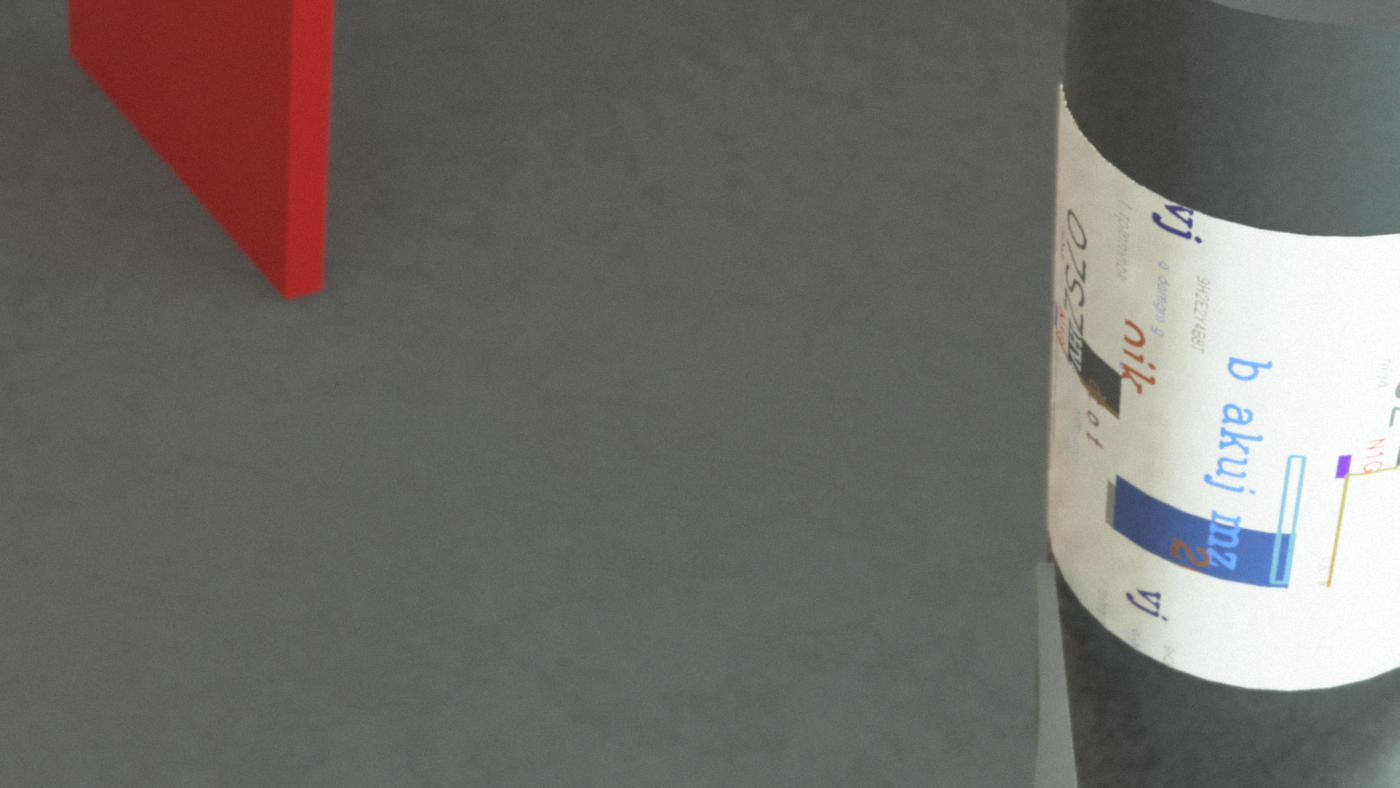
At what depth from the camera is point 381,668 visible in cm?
161.2

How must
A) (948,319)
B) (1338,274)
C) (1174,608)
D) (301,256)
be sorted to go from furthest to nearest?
(948,319) → (301,256) → (1174,608) → (1338,274)

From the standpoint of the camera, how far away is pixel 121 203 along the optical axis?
2.045 metres

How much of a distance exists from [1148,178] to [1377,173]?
0.121 feet

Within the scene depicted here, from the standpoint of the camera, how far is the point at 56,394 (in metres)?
1.809

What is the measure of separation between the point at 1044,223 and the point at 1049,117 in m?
0.232

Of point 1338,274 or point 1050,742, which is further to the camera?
point 1050,742

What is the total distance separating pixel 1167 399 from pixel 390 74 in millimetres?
2009

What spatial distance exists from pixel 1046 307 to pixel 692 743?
2.388ft

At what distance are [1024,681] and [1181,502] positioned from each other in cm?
134.0

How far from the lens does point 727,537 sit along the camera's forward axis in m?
1.786

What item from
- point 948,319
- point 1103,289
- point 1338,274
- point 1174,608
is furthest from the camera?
point 948,319

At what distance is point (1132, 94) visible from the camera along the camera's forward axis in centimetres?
33.7

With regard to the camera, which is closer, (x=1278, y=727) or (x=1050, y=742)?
(x=1050, y=742)

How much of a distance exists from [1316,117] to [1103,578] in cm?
12.8

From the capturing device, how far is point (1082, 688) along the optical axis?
451 millimetres

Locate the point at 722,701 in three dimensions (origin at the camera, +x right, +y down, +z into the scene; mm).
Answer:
(17, 237, 1635)

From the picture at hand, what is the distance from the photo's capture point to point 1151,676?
0.426 metres

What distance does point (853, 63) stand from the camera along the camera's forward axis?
8.121 feet

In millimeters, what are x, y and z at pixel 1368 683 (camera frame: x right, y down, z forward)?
(130, 56, 415)

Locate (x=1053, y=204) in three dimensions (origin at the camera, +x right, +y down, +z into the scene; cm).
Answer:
(38.1, -20.4, 228.8)

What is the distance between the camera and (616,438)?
1.869m

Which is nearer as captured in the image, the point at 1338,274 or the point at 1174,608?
the point at 1338,274
